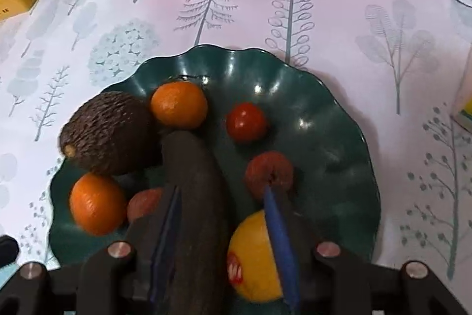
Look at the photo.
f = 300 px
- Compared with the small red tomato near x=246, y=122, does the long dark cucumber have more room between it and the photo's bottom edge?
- No
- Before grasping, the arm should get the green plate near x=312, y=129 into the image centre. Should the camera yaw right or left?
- Right
